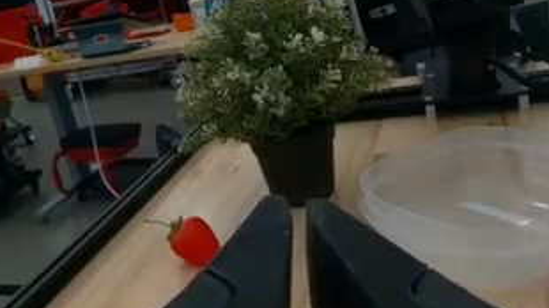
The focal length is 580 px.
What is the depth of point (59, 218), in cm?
290.3
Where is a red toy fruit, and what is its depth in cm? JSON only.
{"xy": [192, 238], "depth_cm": 50.0}
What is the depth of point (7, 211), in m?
3.132
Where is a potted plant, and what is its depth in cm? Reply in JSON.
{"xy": [282, 68], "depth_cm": 50.1}
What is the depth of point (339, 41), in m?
0.510
